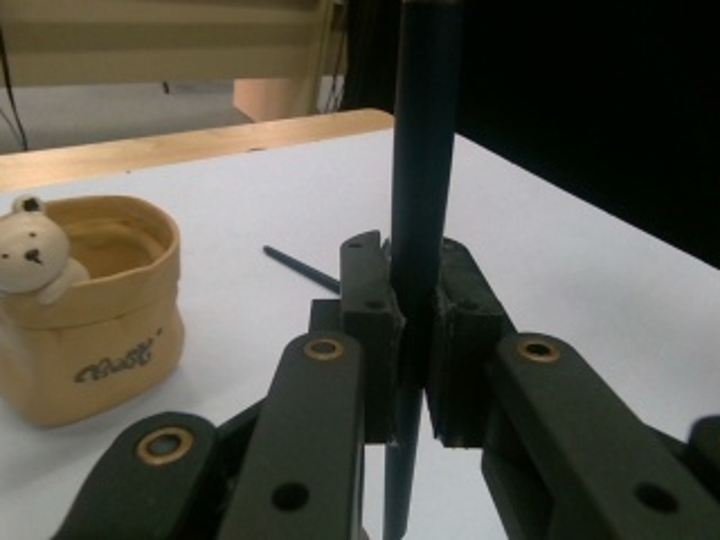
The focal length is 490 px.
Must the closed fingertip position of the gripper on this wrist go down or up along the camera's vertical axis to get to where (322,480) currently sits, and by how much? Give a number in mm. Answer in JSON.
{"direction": "down", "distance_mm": 20}

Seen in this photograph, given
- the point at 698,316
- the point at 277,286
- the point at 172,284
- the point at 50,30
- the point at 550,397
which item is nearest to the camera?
the point at 550,397

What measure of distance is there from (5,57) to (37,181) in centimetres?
111.6

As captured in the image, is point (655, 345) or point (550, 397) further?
point (655, 345)

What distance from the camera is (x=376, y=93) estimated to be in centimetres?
151.9

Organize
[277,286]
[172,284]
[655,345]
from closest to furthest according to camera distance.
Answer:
[172,284] → [277,286] → [655,345]

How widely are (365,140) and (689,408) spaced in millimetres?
387

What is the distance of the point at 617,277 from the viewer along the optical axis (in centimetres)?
41.6

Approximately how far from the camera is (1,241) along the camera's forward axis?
156 mm

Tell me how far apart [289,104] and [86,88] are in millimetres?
978

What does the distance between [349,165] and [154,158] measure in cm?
18.9

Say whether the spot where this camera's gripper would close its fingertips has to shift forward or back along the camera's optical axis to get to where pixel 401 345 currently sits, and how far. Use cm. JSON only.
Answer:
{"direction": "back", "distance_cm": 2.2}

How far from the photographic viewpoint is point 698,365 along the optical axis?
0.342m

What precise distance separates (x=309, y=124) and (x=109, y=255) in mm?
404

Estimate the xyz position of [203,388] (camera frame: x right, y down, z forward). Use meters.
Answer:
(-0.079, 0.060, 0.245)

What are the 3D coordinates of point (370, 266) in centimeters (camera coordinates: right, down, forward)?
(0.2, -0.1, 9.4)

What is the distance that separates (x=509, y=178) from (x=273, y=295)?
0.335m

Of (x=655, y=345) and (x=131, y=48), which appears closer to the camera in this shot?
(x=655, y=345)

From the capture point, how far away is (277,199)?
16.11 inches

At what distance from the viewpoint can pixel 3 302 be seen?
17.3cm

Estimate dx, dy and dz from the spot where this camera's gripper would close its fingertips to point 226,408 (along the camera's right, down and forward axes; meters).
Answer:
(-0.074, 0.066, 0.128)

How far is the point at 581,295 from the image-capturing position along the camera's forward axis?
0.384m

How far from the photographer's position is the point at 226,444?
6.7cm

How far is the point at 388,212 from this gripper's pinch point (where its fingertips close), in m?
0.323

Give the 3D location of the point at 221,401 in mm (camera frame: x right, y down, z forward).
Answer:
(-69, 66, 242)

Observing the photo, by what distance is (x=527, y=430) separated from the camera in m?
0.065

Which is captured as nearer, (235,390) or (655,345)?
(235,390)
